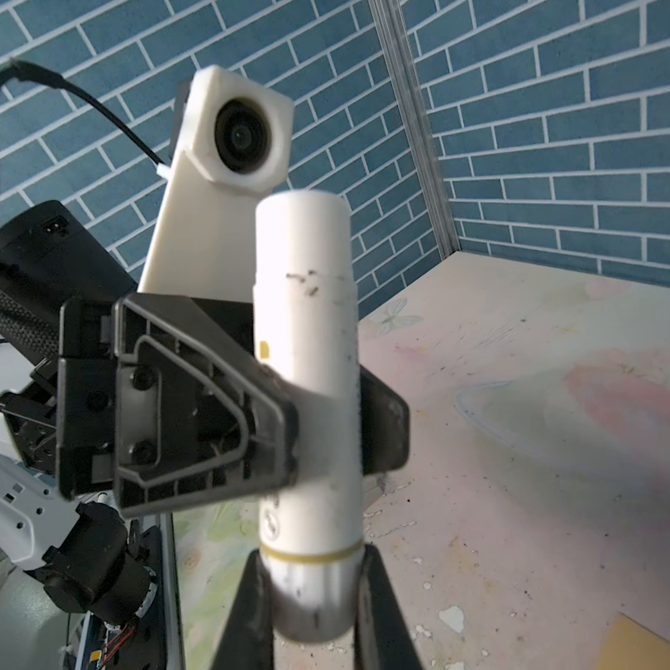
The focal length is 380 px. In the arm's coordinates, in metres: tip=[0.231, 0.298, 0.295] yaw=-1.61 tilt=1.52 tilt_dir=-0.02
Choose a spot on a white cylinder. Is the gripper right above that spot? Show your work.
White cylinder: at (305, 285)
Where the gripper would land: (304, 567)
Error right in the picture: about 0.026 m
Error up in the picture: about 0.021 m
Picture right, in the arm's axes = (cos(yaw), sin(yaw)) = (cos(-1.61), sin(-1.61)) = (-0.039, -0.999)
Picture up, in the arm's axes = (-sin(yaw), cos(yaw)) = (0.999, -0.039)
Move = error right * picture right + error up * picture up = 0.026 * (-0.039, -0.999) + 0.021 * (0.999, -0.039) = (0.020, -0.027) m
Target = tip + move = (0.231, 0.298) + (0.020, -0.027) = (0.251, 0.271) m
Length of the move = sqrt(0.020^2 + (-0.027)^2) = 0.034 m
Lined up (within 0.02 m)? 0.034 >= 0.02, so no
